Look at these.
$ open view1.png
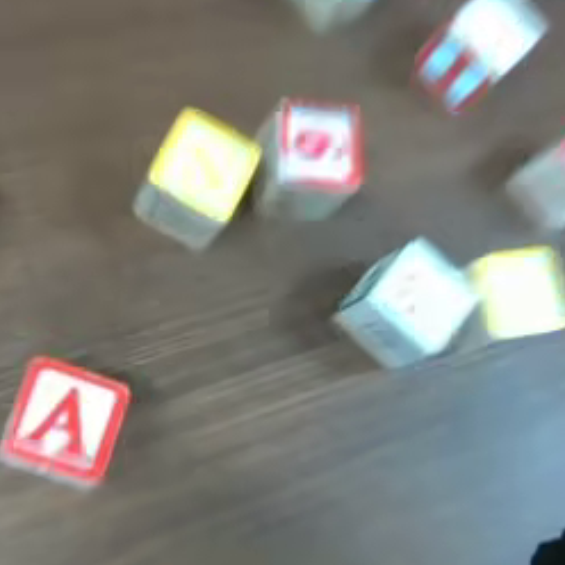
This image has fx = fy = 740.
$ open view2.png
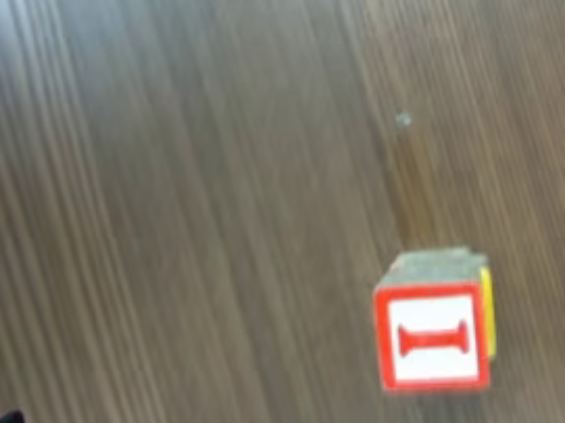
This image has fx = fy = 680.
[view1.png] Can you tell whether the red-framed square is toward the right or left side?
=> left
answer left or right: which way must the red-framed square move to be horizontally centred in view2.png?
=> left
